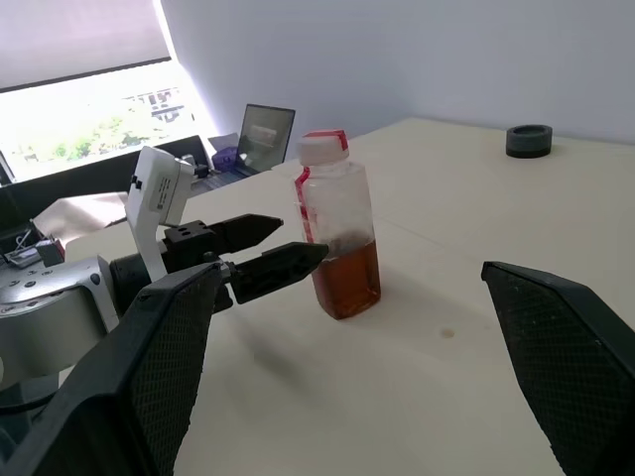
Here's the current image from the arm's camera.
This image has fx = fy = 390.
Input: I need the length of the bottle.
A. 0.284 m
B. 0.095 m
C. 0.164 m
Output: C
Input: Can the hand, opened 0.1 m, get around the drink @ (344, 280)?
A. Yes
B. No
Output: A
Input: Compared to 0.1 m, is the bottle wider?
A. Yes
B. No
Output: B
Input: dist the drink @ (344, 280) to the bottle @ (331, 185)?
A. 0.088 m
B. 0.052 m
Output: A
